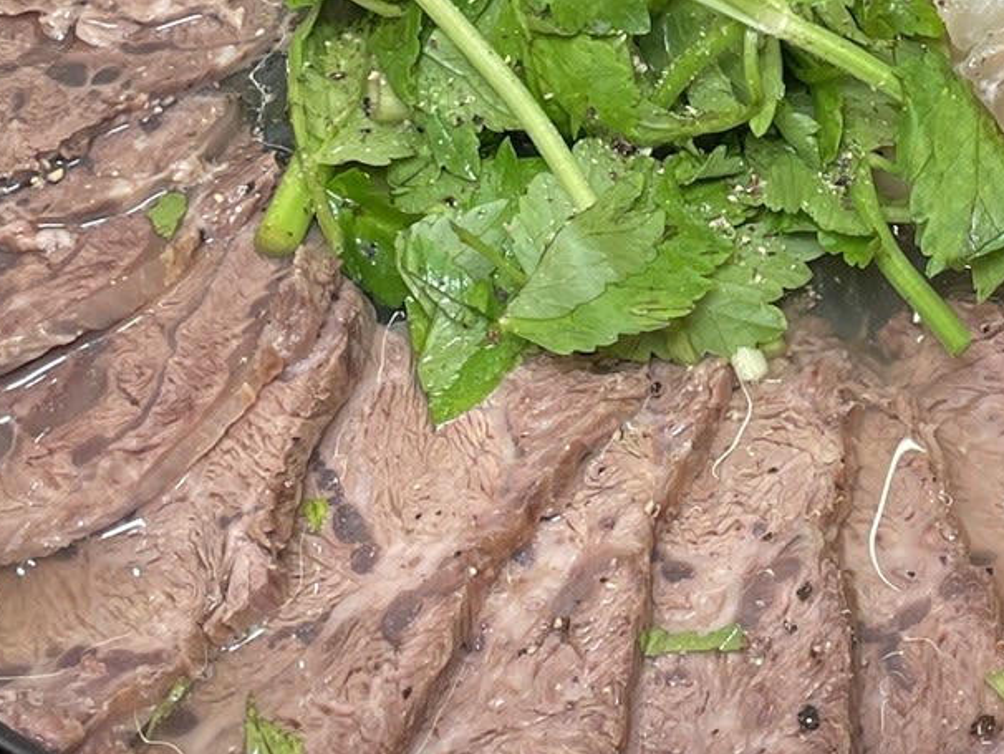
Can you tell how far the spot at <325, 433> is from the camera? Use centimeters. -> 57.4 centimeters.
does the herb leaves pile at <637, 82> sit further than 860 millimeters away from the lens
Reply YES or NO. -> NO.
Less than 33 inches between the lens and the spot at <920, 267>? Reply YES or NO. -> YES.
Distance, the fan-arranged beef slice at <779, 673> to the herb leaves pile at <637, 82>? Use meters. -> 0.098 meters.
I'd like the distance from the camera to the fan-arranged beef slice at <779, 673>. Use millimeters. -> 539 millimeters.
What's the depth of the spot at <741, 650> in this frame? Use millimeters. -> 543 millimeters.
